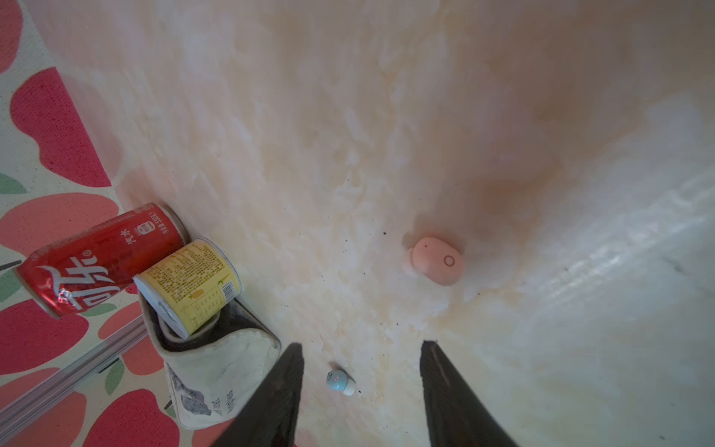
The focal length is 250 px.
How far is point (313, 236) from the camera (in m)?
0.163
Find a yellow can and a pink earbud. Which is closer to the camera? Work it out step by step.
Yellow can: pixel (190, 284), depth ≈ 23.4 cm
Pink earbud: pixel (433, 259), depth ≈ 11.0 cm
Depths: 11.0 < 23.4
Closer: pink earbud
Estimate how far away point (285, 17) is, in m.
0.105
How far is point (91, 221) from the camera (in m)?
0.441
